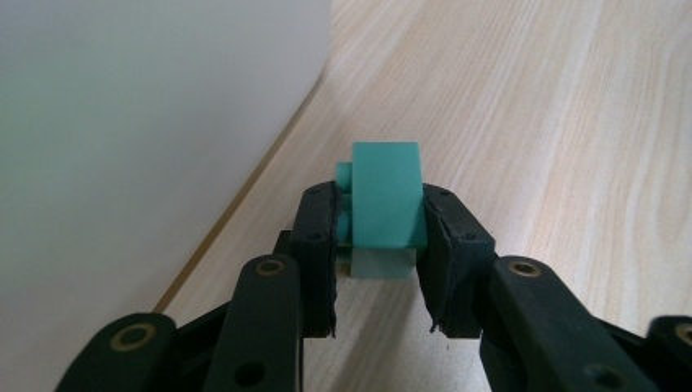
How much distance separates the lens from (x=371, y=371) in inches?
4.07

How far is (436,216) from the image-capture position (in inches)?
3.28

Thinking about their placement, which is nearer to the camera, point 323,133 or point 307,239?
point 307,239

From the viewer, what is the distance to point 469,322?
7.8 cm

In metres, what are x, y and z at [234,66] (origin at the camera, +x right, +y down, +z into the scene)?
(-0.026, -0.030, 0.082)

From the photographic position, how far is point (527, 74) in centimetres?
15.9

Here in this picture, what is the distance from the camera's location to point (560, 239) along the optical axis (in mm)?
124

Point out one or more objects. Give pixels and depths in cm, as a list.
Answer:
- teal plastic studded building brick (384, 196): 9.3 cm

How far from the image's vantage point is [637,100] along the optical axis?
0.15m

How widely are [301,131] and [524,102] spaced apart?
9.6cm

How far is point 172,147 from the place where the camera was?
75 millimetres

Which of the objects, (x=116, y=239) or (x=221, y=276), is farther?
(x=221, y=276)

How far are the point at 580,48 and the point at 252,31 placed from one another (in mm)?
161

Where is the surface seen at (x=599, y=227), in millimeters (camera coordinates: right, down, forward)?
(91, 11, 126)

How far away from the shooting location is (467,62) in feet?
0.53

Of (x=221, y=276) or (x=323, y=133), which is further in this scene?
(x=323, y=133)

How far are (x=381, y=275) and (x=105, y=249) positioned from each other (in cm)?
7.0

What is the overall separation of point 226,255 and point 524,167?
11.5cm
